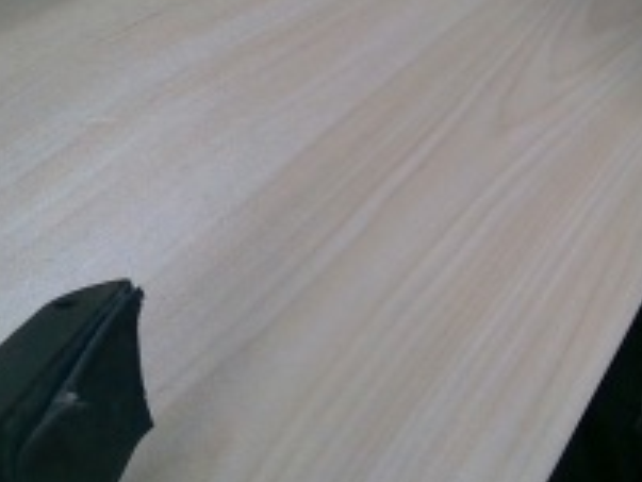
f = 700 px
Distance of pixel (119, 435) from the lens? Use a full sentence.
The distance between the lens and pixel (119, 435) is 9.6 cm.
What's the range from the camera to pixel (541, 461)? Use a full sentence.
The distance from the camera to pixel (541, 461) is 17.9 cm.
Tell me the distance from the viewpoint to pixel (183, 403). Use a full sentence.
Pixel (183, 403) is at a depth of 15.3 cm.
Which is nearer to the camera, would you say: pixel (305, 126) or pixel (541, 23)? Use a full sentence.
Between pixel (541, 23) and pixel (305, 126), the nearer to the camera turns out to be pixel (305, 126).
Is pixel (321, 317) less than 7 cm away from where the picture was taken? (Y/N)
N
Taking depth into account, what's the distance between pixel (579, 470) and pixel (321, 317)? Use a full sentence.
The distance separating pixel (579, 470) and pixel (321, 317) is roughly 14.6 cm.
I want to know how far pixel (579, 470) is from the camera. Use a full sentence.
Pixel (579, 470) lies at roughly 25.8 cm from the camera.
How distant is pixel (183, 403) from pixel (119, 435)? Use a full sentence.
The distance separating pixel (119, 435) and pixel (183, 403) is roughly 5.7 cm.
